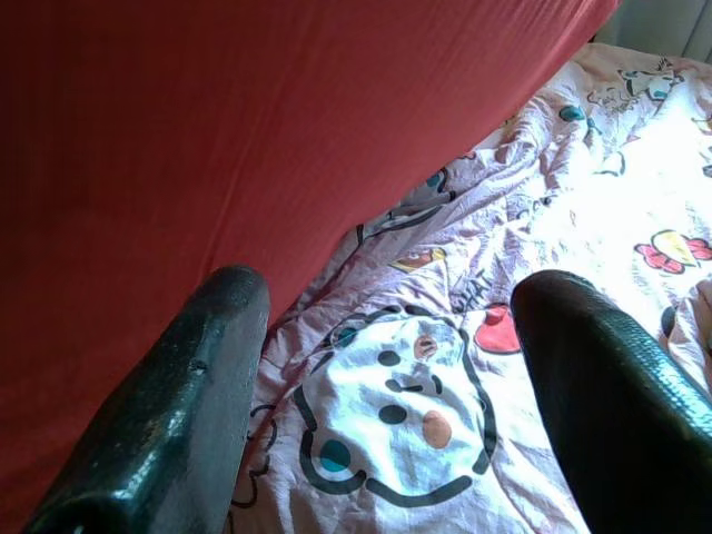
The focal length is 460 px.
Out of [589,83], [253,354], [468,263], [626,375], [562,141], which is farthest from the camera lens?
[589,83]

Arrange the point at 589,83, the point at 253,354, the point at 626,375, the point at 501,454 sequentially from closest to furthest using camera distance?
the point at 626,375
the point at 253,354
the point at 501,454
the point at 589,83

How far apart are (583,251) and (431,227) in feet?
0.623

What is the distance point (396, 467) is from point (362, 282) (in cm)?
22.4

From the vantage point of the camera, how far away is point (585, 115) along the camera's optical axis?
823 millimetres

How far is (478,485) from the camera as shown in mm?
343

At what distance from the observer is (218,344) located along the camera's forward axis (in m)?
0.068

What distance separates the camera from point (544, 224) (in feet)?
1.772

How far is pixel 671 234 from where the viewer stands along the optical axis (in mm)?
580

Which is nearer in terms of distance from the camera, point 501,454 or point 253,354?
point 253,354

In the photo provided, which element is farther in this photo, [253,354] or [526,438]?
[526,438]

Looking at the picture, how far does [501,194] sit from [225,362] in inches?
24.59

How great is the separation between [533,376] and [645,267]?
53.6cm

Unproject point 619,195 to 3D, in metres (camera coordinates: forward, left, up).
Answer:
(0.629, -0.376, 0.100)

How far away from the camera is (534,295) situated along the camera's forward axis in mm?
94

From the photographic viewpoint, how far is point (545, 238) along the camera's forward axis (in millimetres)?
526

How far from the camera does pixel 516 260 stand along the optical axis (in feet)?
1.643

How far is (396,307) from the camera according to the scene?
0.464 metres

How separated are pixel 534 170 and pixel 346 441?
51.4 centimetres

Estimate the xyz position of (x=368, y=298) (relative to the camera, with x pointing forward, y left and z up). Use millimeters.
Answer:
(486, -14, -36)

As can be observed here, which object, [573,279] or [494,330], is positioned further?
[494,330]

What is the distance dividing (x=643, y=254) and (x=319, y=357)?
423mm

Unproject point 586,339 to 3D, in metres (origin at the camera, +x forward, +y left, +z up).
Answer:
(0.072, -0.038, -0.012)
